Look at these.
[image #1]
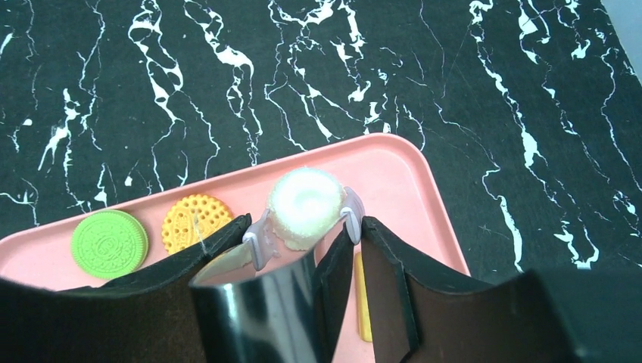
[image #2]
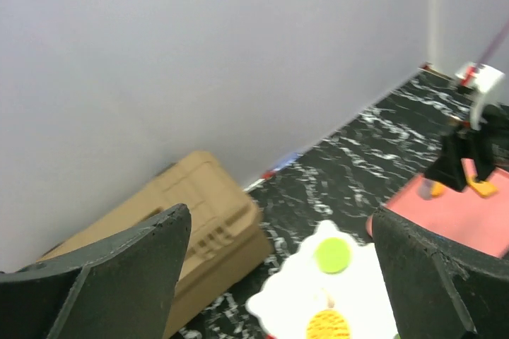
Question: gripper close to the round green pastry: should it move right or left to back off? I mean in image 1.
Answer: Right.

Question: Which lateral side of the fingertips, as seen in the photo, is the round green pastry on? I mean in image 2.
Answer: Right.

